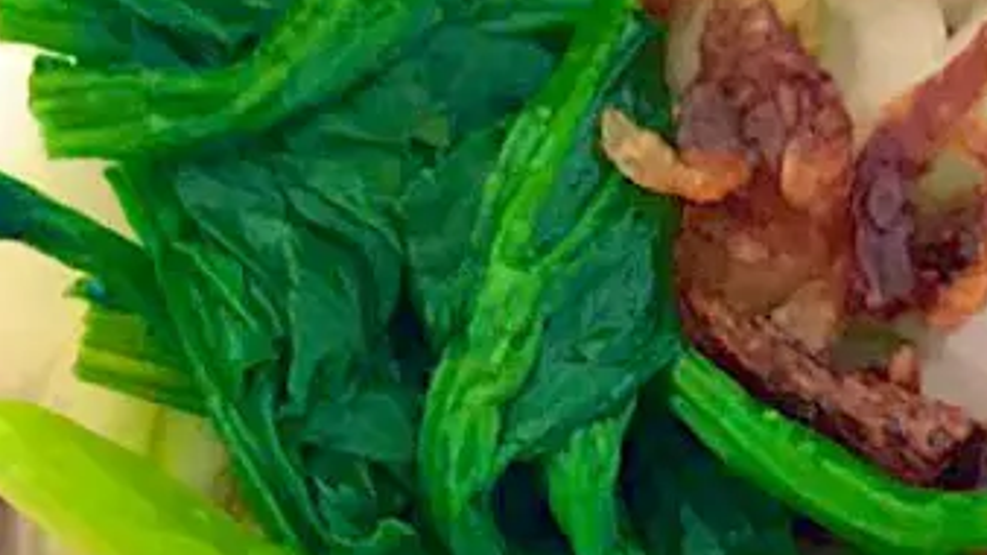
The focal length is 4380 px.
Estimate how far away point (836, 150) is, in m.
0.260
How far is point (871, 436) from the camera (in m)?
0.256
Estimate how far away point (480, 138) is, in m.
0.265
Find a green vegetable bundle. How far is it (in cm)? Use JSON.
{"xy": [509, 462], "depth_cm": 25.5}
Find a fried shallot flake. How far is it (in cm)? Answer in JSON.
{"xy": [830, 392], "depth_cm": 25.8}
